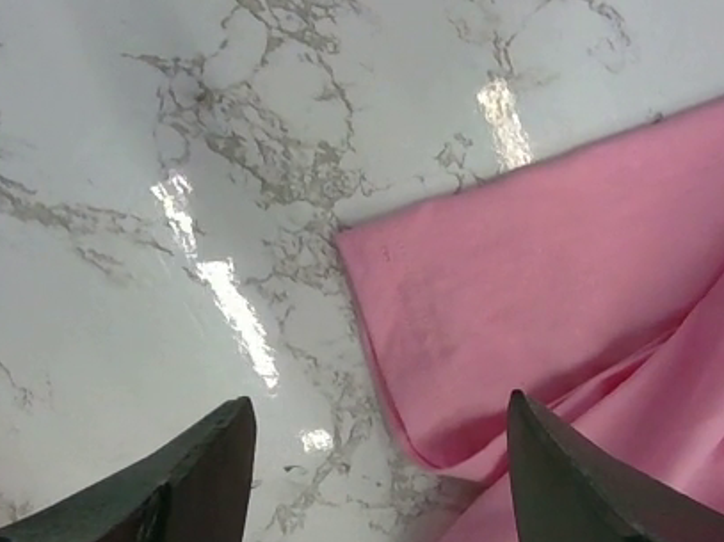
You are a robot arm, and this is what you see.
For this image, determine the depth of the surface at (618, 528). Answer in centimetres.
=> Relative to the camera, the surface at (618, 528) sits at a depth of 7.8 cm.
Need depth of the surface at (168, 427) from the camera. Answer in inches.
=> The camera is separated from the surface at (168, 427) by 9.6 in.
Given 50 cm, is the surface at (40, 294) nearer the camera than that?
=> Yes.
